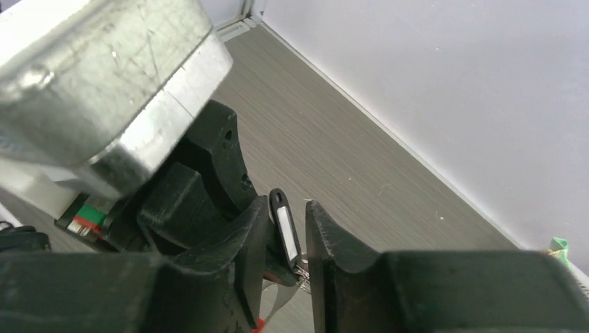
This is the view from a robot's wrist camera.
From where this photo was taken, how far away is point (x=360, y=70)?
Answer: approx. 79.7 cm
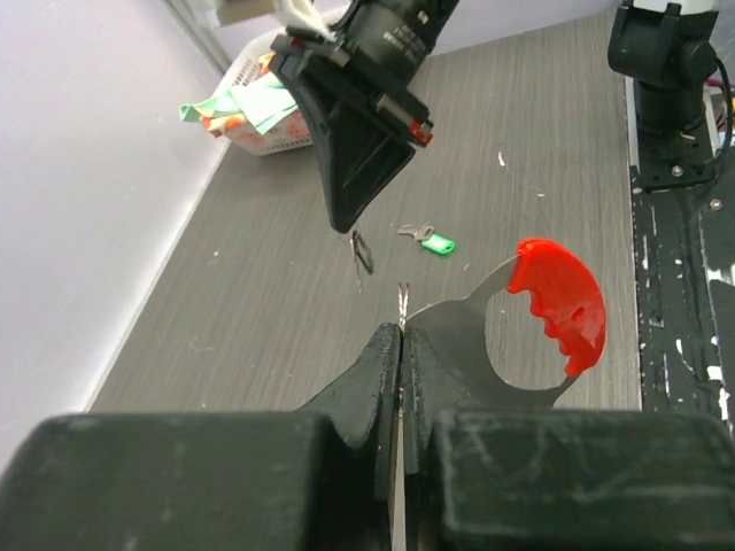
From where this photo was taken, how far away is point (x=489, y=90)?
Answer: approx. 72.3 cm
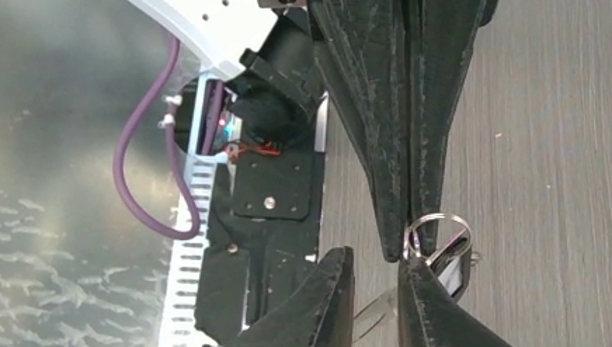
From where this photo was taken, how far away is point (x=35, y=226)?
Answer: approx. 57.0 cm
